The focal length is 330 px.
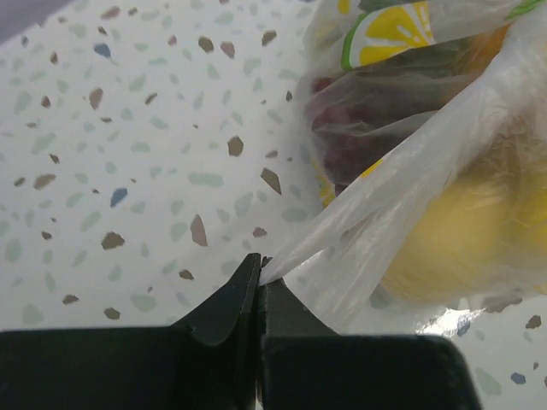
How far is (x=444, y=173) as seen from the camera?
5.71 inches

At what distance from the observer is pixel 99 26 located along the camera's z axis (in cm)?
33.2

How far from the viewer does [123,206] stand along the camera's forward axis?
284 millimetres

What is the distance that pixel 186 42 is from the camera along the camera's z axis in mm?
321

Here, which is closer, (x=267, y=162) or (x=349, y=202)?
(x=349, y=202)

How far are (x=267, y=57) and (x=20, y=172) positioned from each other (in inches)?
9.76

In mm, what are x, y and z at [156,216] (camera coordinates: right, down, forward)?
(-103, 7, 280)

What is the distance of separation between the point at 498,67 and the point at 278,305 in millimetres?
132

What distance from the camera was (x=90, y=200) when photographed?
0.287 metres

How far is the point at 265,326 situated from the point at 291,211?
0.661 ft

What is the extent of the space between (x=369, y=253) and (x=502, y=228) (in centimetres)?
6.9

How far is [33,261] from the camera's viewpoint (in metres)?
0.277

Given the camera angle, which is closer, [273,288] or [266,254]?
[273,288]

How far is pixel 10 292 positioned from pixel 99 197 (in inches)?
4.08

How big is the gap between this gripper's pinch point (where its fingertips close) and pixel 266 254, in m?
0.120

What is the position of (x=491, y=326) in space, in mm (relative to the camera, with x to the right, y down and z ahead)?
(157, 88, 244)

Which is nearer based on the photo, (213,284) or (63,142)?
(213,284)

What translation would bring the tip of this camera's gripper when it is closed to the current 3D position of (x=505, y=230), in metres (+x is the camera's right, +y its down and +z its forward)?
(0.115, -0.014, 0.008)

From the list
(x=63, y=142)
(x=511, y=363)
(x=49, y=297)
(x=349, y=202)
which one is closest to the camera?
(x=349, y=202)

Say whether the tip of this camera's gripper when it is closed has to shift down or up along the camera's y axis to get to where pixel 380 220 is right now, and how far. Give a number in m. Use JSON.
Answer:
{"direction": "up", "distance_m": 0.019}

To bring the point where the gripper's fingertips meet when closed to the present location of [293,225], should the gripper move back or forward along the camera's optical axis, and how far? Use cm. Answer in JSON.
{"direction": "forward", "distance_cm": 12.3}

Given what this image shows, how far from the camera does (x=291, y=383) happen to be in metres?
0.031

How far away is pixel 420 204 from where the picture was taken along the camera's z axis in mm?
144

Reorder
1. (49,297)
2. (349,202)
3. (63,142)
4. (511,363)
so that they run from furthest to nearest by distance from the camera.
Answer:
(63,142), (49,297), (511,363), (349,202)

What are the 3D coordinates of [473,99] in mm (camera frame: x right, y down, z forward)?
(81, -45, 136)

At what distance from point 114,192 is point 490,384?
0.330 meters

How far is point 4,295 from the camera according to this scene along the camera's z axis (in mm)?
271
